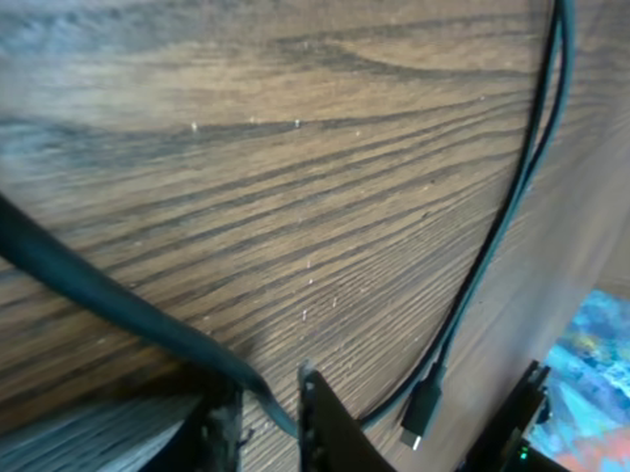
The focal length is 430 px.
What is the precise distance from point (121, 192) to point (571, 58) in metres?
0.213

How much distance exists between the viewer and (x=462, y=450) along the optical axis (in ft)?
1.319

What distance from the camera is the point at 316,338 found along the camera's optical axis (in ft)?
0.399

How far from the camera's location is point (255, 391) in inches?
4.12

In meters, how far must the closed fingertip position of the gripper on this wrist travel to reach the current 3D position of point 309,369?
0.031

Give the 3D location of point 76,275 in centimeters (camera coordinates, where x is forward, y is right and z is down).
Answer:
(6.0, -3.5, 0.6)

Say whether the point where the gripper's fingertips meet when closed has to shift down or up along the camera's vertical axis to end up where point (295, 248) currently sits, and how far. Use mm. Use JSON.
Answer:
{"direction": "up", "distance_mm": 31}

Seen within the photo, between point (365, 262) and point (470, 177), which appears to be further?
point (470, 177)

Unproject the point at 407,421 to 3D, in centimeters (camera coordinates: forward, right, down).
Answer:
(20.9, 4.4, 9.0)

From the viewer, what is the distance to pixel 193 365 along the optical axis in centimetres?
8.6

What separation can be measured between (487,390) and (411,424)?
20.3 cm

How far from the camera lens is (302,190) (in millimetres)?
93

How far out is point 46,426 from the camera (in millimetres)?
65

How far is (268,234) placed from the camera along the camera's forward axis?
3.53 inches

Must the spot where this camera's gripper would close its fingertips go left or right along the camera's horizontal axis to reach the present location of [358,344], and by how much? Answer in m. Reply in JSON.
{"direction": "right", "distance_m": 0.024}

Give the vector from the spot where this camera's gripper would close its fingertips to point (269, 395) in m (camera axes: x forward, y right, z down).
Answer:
(0.017, -0.002, 0.008)

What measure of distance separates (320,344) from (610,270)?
3.032 ft

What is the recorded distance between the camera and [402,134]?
0.383 ft

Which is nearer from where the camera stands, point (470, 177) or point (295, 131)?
point (295, 131)

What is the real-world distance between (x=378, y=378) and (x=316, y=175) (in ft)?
0.346

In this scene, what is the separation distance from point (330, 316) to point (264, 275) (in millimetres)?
36

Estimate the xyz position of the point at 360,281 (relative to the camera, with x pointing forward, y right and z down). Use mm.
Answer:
(128, 13, 13)

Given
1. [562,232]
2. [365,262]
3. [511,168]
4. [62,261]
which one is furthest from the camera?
[562,232]

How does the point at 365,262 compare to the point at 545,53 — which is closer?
the point at 365,262

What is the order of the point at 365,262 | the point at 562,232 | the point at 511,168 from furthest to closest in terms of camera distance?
1. the point at 562,232
2. the point at 511,168
3. the point at 365,262

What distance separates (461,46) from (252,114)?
7.9 cm

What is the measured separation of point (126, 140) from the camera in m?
0.059
